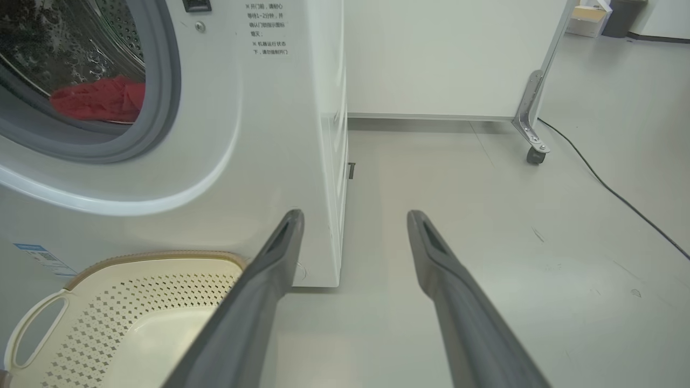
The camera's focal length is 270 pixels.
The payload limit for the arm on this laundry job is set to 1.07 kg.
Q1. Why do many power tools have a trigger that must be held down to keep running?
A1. It makes the tool stop when the user lets go, which helps prevent injuries.

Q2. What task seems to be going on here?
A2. Loading or unloading laundry

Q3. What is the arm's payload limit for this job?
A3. The arm's payload limit is 1.07 kg.

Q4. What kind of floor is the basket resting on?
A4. It is resting on a smooth, light grey floor.

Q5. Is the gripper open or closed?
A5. It is open.

Q6. How far from the camera would you say the caster located at x=536, y=156 is in millimeters? Leave out the unit.
A6. 769

Q7. Is the surface at x=621, y=138 in front of the spot located at x=97, y=99, as seen from the camera?
A7. Nope

Q8. From where this photo was taken, how far away is the machine located at x=259, y=134 in millimeters? Leave out the unit.
A8. 260

Q9. What's the distance from my viewpoint to the basket located at x=135, y=318 in millimeters? Leave out the unit.
A9. 439

